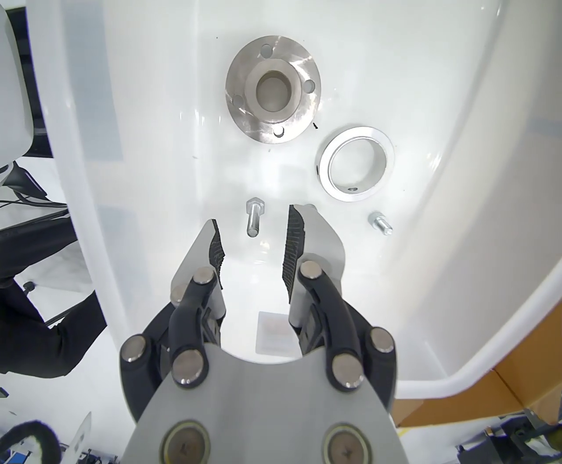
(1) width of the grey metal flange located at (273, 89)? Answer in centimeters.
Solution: I'd put it at 5.5 centimeters.
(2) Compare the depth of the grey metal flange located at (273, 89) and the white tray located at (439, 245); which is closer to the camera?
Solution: The grey metal flange is in front.
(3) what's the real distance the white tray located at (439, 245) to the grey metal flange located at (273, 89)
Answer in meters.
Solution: I'd say 0.188 meters.
